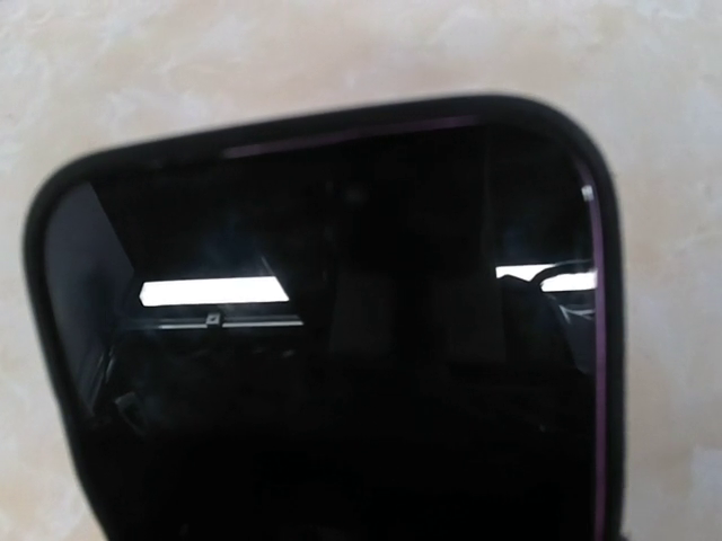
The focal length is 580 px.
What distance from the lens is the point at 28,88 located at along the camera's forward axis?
0.652 ft

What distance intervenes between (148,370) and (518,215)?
106mm

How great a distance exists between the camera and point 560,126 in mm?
165

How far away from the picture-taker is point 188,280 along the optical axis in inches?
6.09

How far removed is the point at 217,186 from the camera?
0.537 ft

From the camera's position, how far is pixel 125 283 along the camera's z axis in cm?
15.8

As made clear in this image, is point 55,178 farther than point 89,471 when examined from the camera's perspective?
Yes

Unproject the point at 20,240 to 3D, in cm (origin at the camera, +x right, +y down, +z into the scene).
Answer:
(-11.0, -1.0, 17.4)

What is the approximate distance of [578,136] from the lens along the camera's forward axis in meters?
0.164

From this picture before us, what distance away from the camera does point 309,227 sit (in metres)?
0.152

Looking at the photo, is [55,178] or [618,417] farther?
[55,178]

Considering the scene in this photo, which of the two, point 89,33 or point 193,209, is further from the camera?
point 89,33

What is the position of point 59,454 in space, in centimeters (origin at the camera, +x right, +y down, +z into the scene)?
(-8.3, 5.2, 14.7)

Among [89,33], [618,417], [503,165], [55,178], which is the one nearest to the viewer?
[618,417]

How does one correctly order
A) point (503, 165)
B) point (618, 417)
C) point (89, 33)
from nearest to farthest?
point (618, 417) < point (503, 165) < point (89, 33)

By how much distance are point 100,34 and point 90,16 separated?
0.014 m

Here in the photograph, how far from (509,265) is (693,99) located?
90mm

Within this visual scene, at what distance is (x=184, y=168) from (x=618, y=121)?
5.27 inches

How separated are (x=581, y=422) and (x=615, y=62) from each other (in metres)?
0.117

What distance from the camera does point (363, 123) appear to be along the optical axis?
0.559ft

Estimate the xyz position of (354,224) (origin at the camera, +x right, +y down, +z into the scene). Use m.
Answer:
(0.000, -0.012, 0.151)

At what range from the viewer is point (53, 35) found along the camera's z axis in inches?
8.19

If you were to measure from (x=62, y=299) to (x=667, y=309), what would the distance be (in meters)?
0.173
